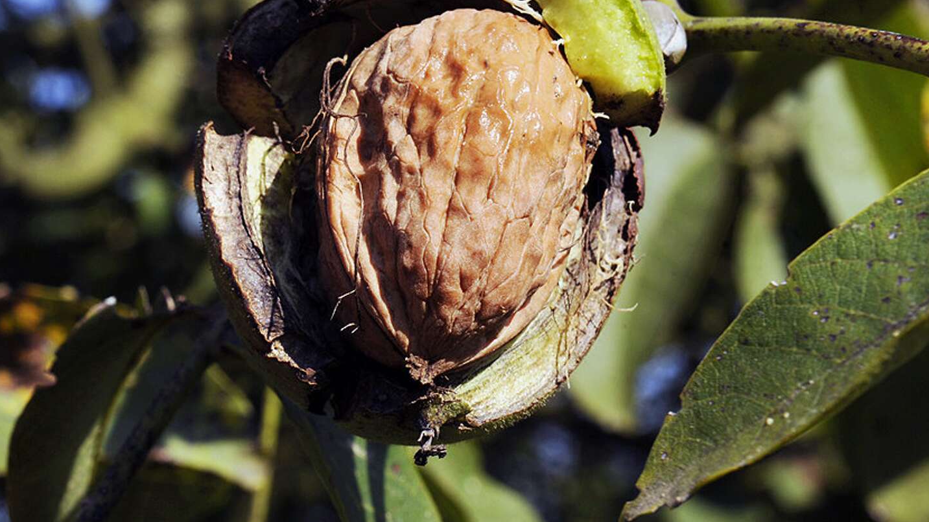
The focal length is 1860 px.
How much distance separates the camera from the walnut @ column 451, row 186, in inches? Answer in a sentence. From the lens, the walnut @ column 451, row 186 is about 7.9 inches away.
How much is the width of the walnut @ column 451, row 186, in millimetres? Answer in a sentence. Side to side, the width of the walnut @ column 451, row 186 is about 29 millimetres.
